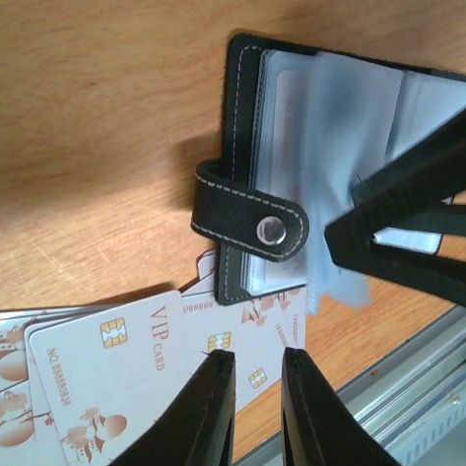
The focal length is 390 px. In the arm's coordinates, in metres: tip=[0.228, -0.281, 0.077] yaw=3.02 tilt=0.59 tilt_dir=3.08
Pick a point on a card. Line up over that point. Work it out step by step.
Card: pixel (113, 366)
Going straight down, the gripper lands at: (161, 261)
Offset right in the picture ≈ -0.024 m
Offset up in the picture ≈ -0.039 m
Picture right, in the arm's axes = (cos(yaw), sin(yaw)) = (cos(3.02), sin(3.02)) = (-0.993, 0.121)
Picture up, in the arm's axes = (-sin(yaw), cos(yaw)) = (-0.121, -0.993)
Move = offset right · picture right + offset up · picture up = -0.024 · (-0.993, 0.121) + (-0.039) · (-0.121, -0.993) = (0.029, 0.036) m
Target = tip + move = (0.228, -0.281) + (0.029, 0.036) = (0.257, -0.245) m
Length of the move = √(0.029² + 0.036²) = 0.046 m
Lined up before the move (within 0.02 m)? 0.046 ≥ 0.02, so no
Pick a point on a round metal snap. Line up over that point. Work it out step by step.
Round metal snap: pixel (271, 229)
Going straight down, the gripper lands at: (161, 261)
Offset right in the picture ≈ 0.027 m
Offset up in the picture ≈ 0.020 m
Picture right, in the arm's axes = (cos(yaw), sin(yaw)) = (cos(3.02), sin(3.02)) = (-0.993, 0.121)
Picture up, in the arm's axes = (-sin(yaw), cos(yaw)) = (-0.121, -0.993)
Move = offset right · picture right + offset up · picture up = 0.027 · (-0.993, 0.121) + 0.020 · (-0.121, -0.993) = (-0.029, -0.017) m
Target = tip + move = (0.228, -0.281) + (-0.029, -0.017) = (0.199, -0.298) m
Length of the move = √((-0.029)² + (-0.017)²) = 0.034 m
Lined up before the move (within 0.02 m)? 0.034 ≥ 0.02, so no
